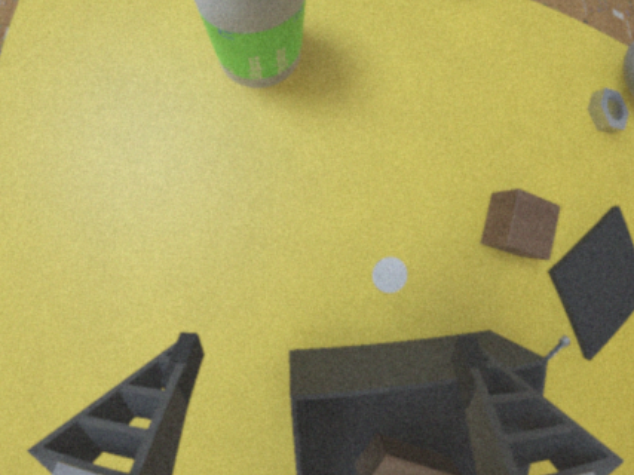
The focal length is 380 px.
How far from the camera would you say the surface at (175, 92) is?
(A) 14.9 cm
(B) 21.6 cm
B
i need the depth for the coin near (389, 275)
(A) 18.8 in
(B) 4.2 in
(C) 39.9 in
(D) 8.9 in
D
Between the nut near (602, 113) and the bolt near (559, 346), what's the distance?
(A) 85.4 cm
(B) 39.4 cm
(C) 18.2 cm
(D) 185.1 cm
C
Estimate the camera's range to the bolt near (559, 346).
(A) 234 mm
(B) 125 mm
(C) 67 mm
A
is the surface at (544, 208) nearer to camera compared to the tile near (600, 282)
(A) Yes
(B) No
A
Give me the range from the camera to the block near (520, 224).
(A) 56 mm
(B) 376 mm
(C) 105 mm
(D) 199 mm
D
